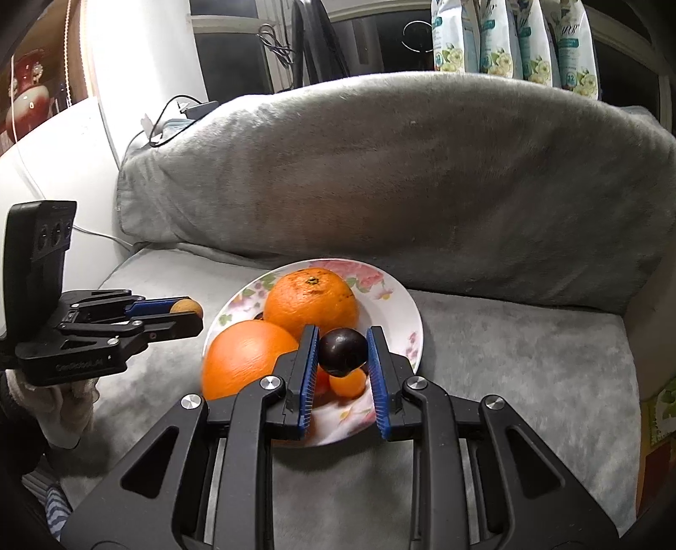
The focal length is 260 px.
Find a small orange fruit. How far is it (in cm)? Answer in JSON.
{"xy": [313, 295], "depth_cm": 18.3}
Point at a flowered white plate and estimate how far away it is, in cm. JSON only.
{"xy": [385, 304], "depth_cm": 21.3}
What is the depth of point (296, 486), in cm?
12.3
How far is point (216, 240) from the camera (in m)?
0.342
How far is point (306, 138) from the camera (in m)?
0.193
